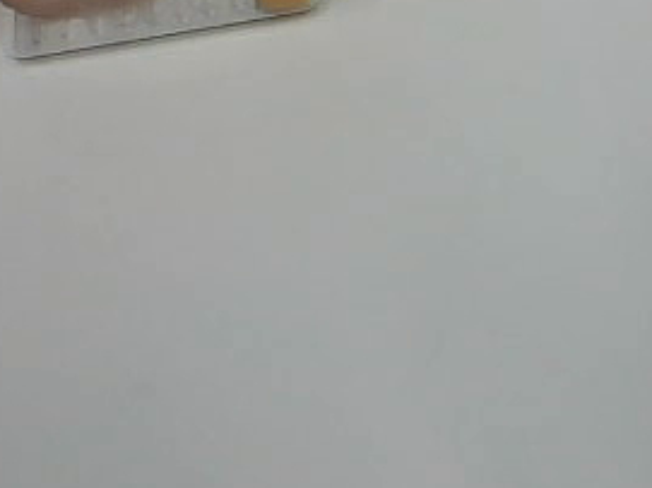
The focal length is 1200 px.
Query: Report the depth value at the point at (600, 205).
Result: About 386 mm
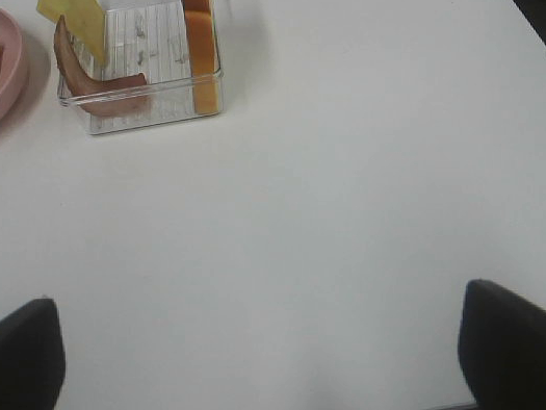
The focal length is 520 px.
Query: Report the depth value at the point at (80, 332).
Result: About 348 mm
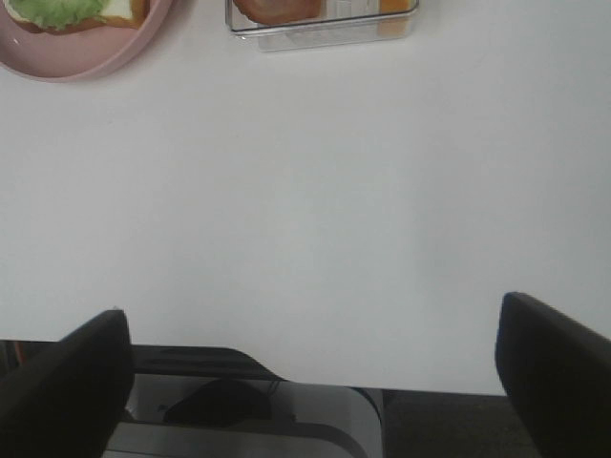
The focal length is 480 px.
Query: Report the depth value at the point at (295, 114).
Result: About 374 mm
